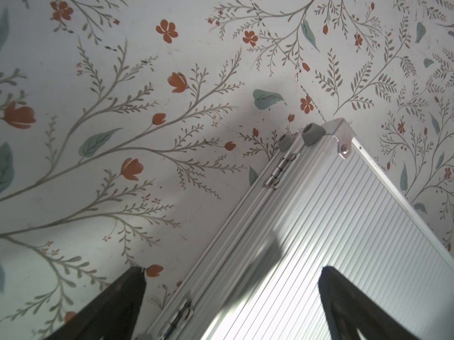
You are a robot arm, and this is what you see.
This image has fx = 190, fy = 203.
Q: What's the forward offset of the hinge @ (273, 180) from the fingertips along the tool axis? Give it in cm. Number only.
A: 5.8
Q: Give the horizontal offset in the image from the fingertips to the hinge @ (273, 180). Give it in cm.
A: right: 2.7
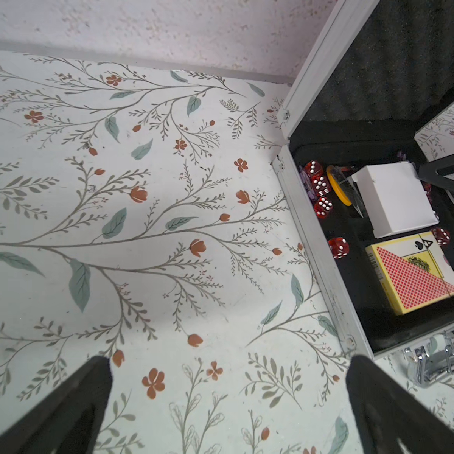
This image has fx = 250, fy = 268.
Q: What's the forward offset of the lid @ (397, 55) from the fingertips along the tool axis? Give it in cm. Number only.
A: 20.6
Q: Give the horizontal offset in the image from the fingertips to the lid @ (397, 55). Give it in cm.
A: right: 14.7
